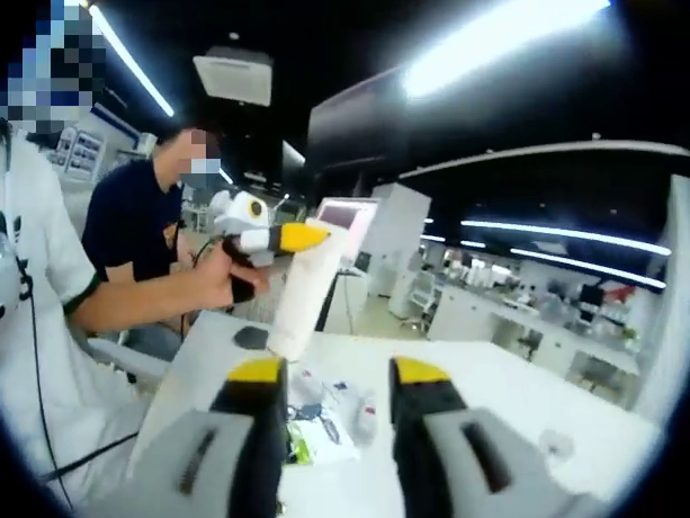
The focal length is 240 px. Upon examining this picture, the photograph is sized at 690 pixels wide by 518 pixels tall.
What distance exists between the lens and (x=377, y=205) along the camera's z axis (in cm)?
76.0

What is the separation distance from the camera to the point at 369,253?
4985 millimetres

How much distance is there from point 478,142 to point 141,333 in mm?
3406

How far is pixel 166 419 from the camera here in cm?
17.7

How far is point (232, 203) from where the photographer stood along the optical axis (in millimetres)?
286

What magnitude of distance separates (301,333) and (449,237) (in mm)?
5765

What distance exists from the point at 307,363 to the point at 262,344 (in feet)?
0.339

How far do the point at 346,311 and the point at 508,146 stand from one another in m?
2.694

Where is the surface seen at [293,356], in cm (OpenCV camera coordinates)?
(-5.5, 10.5, 23.6)

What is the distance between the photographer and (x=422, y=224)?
5.071 m

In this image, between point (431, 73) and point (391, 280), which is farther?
point (391, 280)

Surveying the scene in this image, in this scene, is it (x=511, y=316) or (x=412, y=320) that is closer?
(x=511, y=316)

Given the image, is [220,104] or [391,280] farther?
[391,280]

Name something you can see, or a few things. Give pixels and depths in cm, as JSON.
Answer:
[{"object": "white tube", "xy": [302, 295], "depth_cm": 23.6}, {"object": "dark shirt", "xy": [136, 216], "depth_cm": 50.9}, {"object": "white table", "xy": [486, 385], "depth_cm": 48.8}]

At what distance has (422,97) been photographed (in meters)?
2.024

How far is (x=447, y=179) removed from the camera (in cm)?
396.7

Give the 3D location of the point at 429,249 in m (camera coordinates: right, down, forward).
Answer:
(2.066, -0.233, 5.537)

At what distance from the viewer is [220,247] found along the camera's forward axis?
0.867 ft
